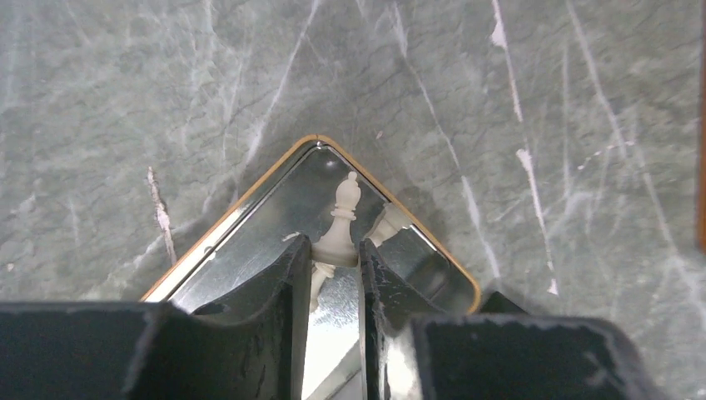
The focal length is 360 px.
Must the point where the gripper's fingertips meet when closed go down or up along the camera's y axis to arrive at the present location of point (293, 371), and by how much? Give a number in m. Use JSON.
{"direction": "down", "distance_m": 0.029}

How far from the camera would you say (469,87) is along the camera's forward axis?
21.2 centimetres

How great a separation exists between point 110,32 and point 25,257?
144 millimetres

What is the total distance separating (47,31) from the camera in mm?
207

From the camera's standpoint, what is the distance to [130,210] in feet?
0.701

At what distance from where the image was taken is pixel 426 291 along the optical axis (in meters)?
0.217

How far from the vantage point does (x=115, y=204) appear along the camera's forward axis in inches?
8.40

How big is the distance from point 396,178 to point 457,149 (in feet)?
0.132

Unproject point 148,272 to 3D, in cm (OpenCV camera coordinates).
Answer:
(-12.3, 4.3, 21.6)

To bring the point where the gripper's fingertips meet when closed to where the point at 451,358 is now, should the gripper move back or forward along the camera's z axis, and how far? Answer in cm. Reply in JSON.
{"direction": "back", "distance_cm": 11.7}

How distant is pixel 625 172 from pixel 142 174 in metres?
0.291

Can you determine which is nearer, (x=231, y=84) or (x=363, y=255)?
(x=363, y=255)

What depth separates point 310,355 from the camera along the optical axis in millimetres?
219

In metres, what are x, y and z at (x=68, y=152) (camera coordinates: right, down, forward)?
(-0.168, -0.029, 0.211)

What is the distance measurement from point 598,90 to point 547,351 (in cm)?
23.7

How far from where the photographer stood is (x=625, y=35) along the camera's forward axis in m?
0.211

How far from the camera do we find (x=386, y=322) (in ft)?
0.214

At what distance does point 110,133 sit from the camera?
0.211 m

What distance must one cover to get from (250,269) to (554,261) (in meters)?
0.185

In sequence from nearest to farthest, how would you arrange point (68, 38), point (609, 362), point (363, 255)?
point (609, 362)
point (363, 255)
point (68, 38)

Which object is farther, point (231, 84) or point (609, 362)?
point (231, 84)

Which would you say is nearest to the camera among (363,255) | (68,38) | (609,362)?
(609,362)

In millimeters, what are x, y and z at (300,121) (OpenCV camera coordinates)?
(-30, -48, 212)

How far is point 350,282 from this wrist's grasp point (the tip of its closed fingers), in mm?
74

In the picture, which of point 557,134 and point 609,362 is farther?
point 557,134

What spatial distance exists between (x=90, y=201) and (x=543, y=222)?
27.4 centimetres

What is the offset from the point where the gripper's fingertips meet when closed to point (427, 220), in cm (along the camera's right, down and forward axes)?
(5.2, -0.7, 6.8)
